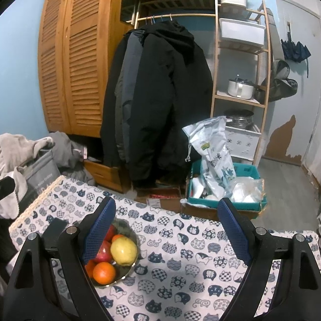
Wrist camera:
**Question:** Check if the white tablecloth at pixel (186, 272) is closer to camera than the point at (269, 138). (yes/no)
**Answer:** Yes.

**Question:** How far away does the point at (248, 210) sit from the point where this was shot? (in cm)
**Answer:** The range from the camera to the point at (248, 210) is 54 cm.

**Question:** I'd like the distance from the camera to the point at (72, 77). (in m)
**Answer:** From the lens, the point at (72, 77) is about 0.70 m away.

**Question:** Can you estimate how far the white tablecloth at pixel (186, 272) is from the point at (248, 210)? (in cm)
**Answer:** From the point at (248, 210) to the white tablecloth at pixel (186, 272) it is 38 cm.

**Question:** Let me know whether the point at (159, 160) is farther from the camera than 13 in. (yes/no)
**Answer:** Yes.

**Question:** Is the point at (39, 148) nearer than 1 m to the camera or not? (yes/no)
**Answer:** Yes.

